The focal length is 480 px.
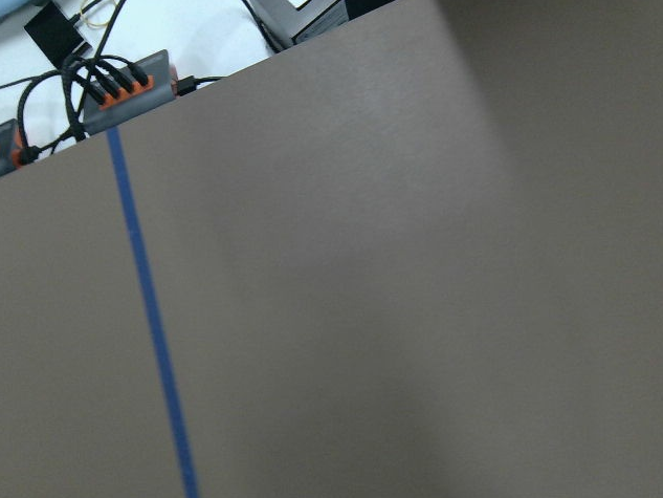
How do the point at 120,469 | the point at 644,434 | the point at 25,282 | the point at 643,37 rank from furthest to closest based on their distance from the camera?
the point at 25,282 > the point at 120,469 > the point at 643,37 > the point at 644,434

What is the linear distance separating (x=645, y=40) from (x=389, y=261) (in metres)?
0.213

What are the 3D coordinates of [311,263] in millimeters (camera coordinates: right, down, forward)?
(-13, 10, 323)

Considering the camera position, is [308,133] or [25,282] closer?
[308,133]

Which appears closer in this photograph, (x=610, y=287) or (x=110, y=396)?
(x=610, y=287)

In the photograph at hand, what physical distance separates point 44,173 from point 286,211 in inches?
7.89

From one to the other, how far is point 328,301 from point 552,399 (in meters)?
0.146

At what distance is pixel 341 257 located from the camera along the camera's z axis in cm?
31.9

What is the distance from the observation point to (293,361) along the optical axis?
315 millimetres

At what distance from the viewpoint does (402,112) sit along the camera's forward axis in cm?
32.7

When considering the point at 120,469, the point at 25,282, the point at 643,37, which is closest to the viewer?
the point at 643,37

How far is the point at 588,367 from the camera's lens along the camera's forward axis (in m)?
0.281

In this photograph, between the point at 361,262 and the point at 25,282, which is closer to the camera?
the point at 361,262

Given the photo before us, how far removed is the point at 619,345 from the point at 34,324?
394 millimetres

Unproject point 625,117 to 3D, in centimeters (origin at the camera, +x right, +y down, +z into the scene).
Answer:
(18.2, -8.1, 29.8)

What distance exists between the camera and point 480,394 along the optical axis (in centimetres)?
29.0

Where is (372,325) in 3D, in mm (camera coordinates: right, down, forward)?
(26, 49, 308)

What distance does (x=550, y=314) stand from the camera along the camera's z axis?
0.949 ft

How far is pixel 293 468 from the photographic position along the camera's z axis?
0.997 feet

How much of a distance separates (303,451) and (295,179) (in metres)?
0.178

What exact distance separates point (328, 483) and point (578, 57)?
0.312 m

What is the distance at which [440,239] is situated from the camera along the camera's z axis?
309 mm

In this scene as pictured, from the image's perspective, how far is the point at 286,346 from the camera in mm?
317
